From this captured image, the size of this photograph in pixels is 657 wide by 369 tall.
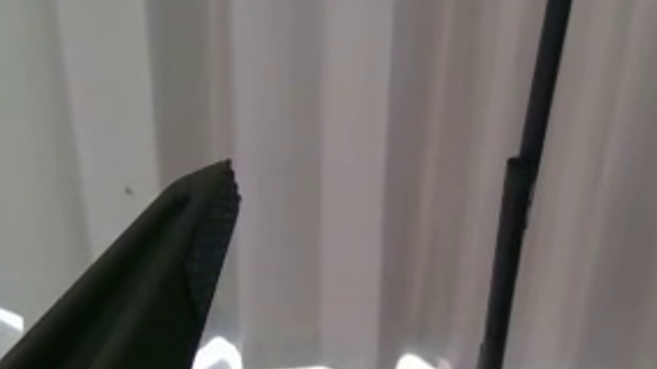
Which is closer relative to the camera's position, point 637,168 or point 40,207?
point 637,168

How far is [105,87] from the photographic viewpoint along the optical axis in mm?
1313

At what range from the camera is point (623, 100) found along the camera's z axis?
3.636 feet

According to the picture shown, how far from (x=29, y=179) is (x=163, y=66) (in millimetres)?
399

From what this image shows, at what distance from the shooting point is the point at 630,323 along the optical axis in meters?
1.31

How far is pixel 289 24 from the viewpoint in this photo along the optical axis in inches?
47.15

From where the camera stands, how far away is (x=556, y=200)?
122.7cm

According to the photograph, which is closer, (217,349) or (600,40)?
(600,40)

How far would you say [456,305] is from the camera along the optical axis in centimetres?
139.0

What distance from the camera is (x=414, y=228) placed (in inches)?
52.69

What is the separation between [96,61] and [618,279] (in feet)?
3.10

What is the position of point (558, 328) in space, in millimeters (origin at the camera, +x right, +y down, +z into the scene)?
(427, 269, 1348)

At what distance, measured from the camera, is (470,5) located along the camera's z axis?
1.11 metres

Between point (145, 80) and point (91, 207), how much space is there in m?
0.30

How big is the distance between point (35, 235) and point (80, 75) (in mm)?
398

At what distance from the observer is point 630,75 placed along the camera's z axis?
1.09 meters

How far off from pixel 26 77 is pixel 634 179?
1023 mm

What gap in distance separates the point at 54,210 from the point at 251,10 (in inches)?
22.93

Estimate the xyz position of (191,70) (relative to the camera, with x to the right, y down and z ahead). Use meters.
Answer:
(-0.212, -0.182, 1.283)

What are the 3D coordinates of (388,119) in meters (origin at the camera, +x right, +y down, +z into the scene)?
(0.102, -0.103, 1.223)
